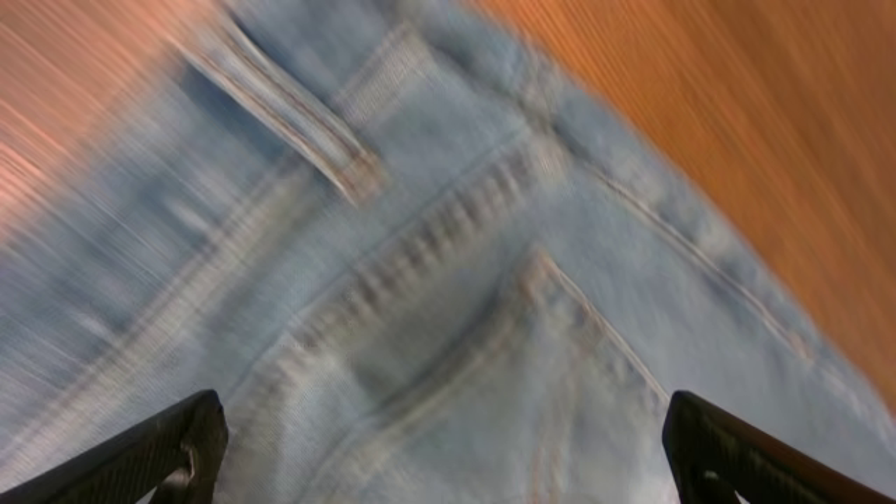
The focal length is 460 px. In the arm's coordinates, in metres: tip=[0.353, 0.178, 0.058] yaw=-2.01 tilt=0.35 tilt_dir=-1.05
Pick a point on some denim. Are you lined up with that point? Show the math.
Denim: at (374, 238)
Spot straight below the gripper: (405, 314)
Offset right in the picture ≈ -0.011 m
Offset up in the picture ≈ 0.027 m
Picture right, in the arm's axes = (cos(yaw), sin(yaw)) = (cos(-2.01), sin(-2.01)) = (-0.425, -0.905)
Picture up, in the arm's axes = (-sin(yaw), cos(yaw)) = (0.905, -0.425)
Move = offset right × picture right + offset up × picture up = -0.011 × (-0.425, -0.905) + 0.027 × (0.905, -0.425) = (0.029, -0.002) m
Target = tip + move = (0.353, 0.178) + (0.029, -0.002) = (0.382, 0.176) m
Distance to move = √(0.029² + (-0.002)²) = 0.029 m
Lined up (within 0.02 m)? 0.029 ≥ 0.02, so no
